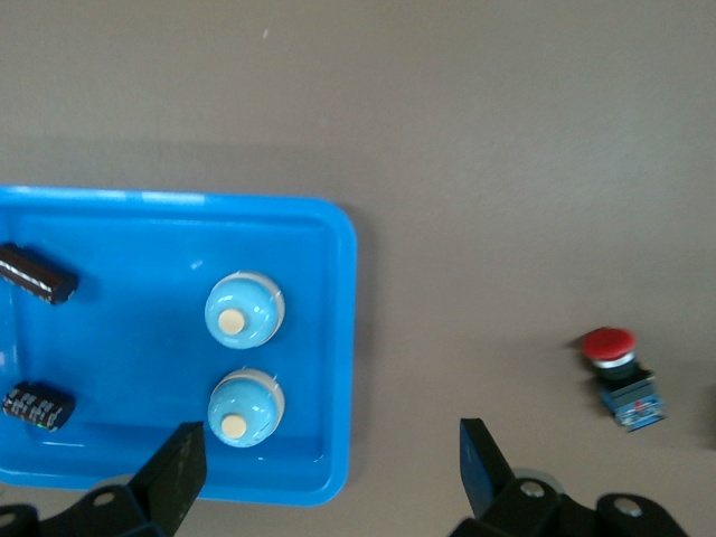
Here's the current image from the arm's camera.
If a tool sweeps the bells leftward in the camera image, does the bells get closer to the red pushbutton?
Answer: no
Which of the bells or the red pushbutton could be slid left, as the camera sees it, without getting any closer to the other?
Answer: the bells
